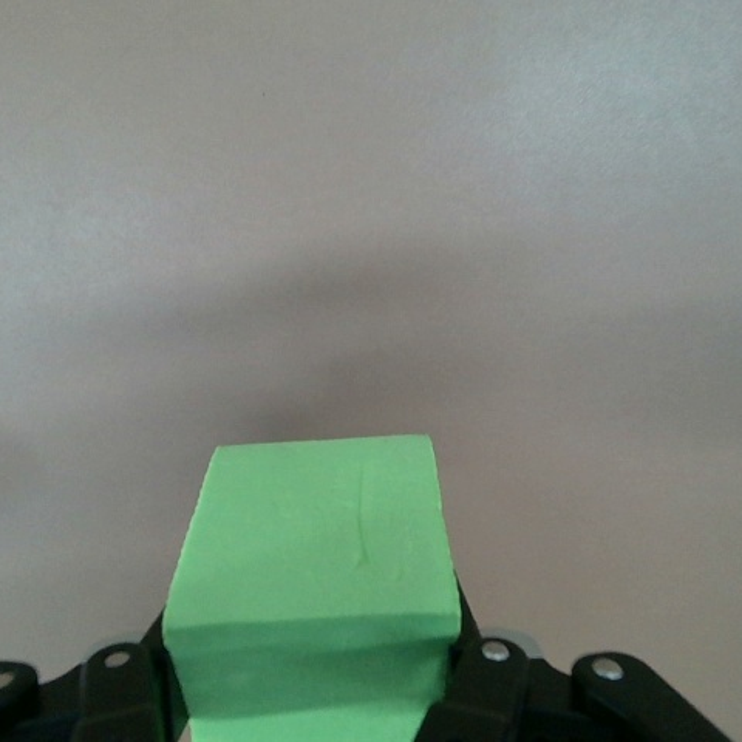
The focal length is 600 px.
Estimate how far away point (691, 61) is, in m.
0.272
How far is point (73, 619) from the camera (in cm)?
44.5
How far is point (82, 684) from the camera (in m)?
0.106
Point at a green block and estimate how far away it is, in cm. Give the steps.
Pixel: (313, 619)
Edge pixels: (170, 588), (456, 588)
Size in pixels = 456 - 170 = 286 px
Real size ≈ 5.8 cm
Depth = focal length * real size / size in pixels = 600 * 5.8 / 286 = 12.2 cm
